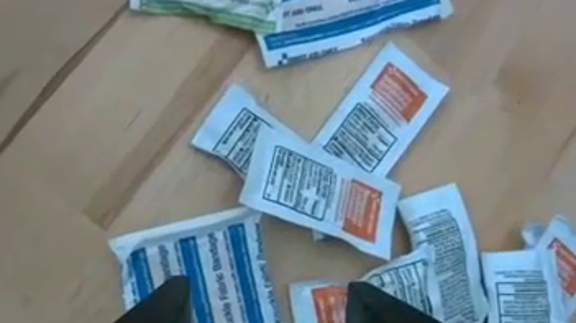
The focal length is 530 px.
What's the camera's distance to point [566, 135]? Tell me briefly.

It's roughly 9.8 inches from the lens.

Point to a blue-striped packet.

[222, 318]

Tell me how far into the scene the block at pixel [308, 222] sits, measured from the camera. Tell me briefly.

I can't spot any block.

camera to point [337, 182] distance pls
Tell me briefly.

Looks like 8.0 inches.

